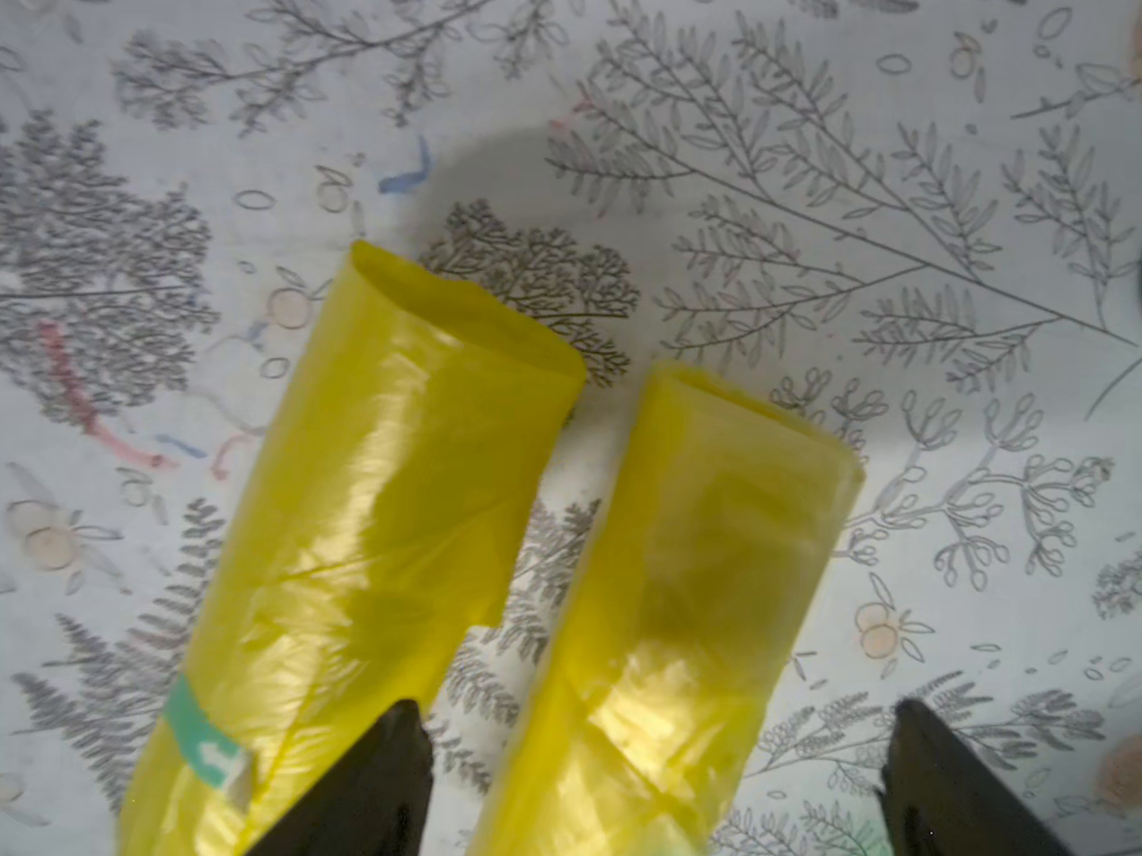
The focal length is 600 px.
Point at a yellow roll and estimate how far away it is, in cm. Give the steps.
Location: (374, 537)
Edge pixels: (216, 573), (448, 664)
Apparent size = sqrt((448 - 216)^2 + (664 - 573)^2) = 249 px
Actual size ≈ 4.5 cm
Depth = focal length * actual size / apparent size = 600 * 4.5 / 249 = 10.8 cm
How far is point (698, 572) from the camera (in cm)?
10.8
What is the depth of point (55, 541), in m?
0.14
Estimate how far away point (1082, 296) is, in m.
0.16
